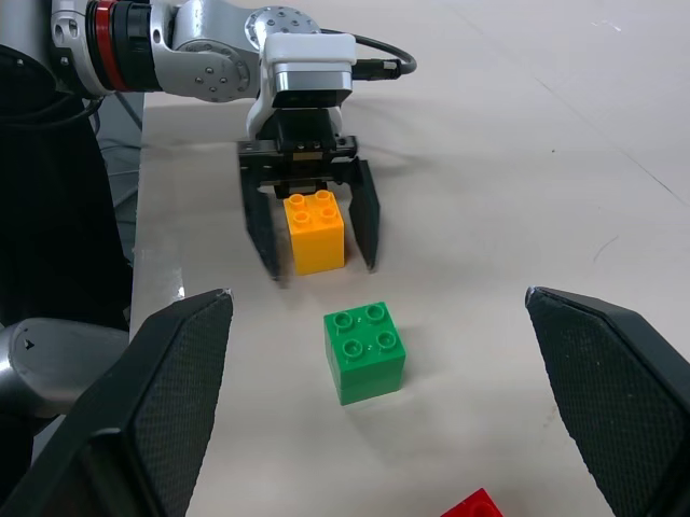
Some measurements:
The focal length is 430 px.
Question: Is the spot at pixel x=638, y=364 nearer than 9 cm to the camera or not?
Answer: Yes

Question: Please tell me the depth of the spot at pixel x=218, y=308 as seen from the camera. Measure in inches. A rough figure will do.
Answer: The spot at pixel x=218, y=308 sits about 4 in away.

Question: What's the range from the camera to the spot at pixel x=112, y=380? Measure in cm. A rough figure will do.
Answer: Maybe 6 cm.

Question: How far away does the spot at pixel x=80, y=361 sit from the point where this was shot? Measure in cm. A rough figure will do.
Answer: Maybe 37 cm.

